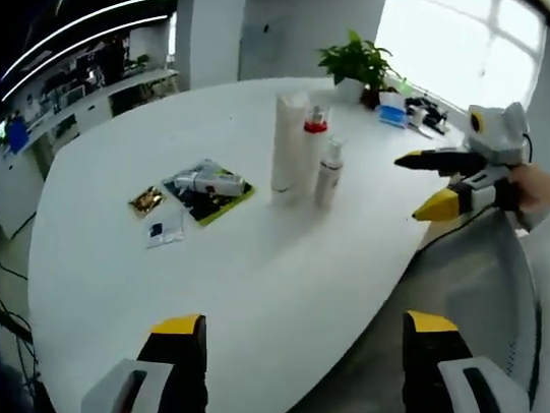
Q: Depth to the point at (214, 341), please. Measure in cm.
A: 19.3
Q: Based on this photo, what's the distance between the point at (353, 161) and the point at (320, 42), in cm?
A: 251.7
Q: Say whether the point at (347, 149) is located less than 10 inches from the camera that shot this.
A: no
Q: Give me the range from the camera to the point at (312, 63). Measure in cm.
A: 228.9
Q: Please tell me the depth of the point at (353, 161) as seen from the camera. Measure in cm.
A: 48.3
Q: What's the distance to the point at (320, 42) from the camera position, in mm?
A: 2050
